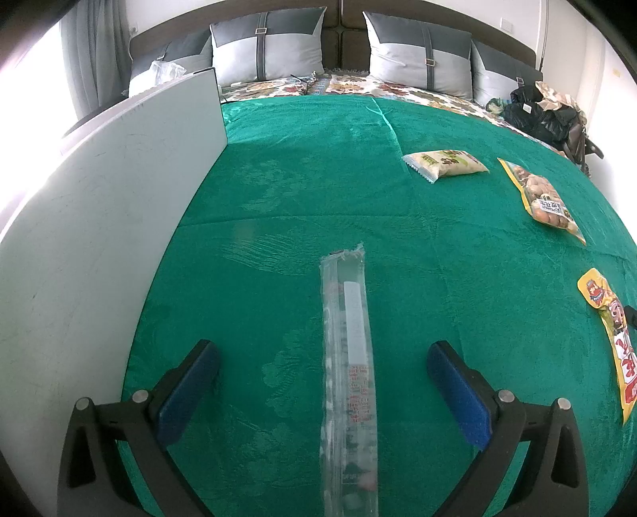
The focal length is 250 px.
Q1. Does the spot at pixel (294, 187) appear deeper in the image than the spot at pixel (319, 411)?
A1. yes

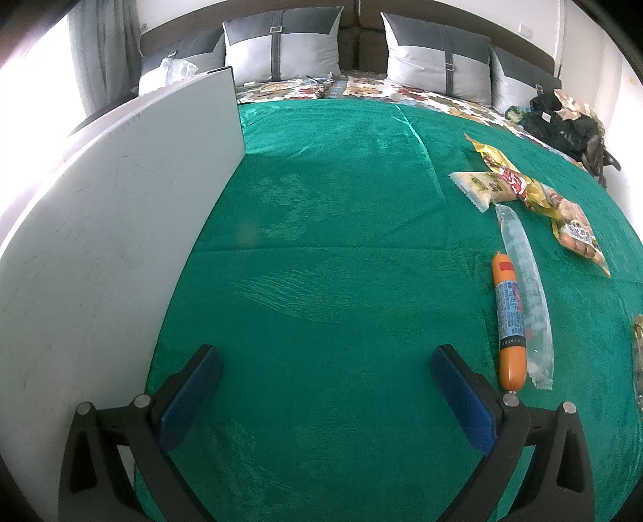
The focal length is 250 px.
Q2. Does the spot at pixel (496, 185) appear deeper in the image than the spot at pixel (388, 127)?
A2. no

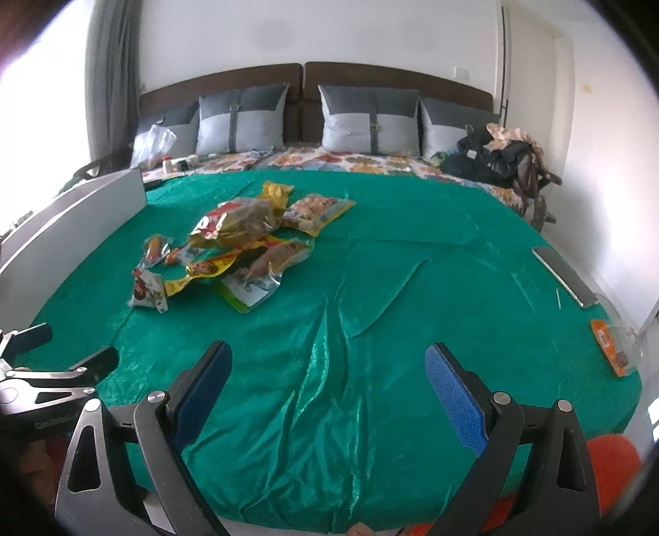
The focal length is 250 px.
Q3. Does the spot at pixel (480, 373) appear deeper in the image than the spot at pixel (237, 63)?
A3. no

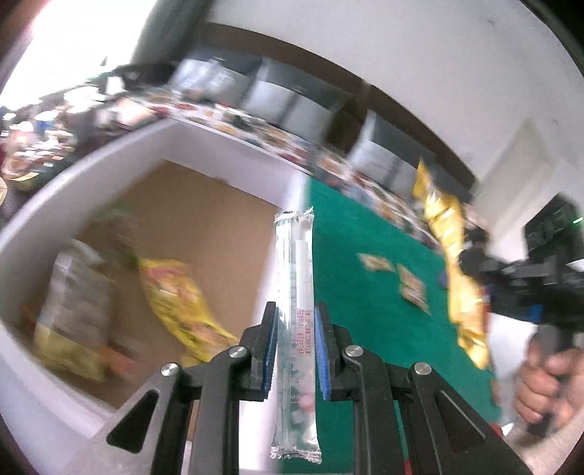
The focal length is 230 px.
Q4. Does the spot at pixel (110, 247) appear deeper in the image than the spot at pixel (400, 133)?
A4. no

